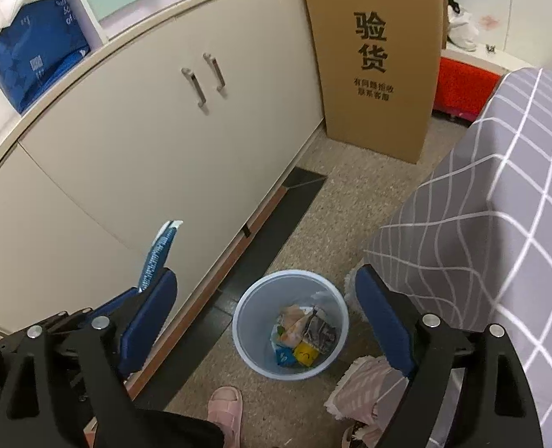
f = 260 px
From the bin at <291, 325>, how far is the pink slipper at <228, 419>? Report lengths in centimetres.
About 35.0 cm, straight-line.
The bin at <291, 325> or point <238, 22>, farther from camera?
The bin at <291, 325> is the more distant one.
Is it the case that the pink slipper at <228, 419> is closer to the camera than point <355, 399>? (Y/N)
N
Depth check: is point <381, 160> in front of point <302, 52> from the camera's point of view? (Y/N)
N
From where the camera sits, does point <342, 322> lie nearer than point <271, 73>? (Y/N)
Y
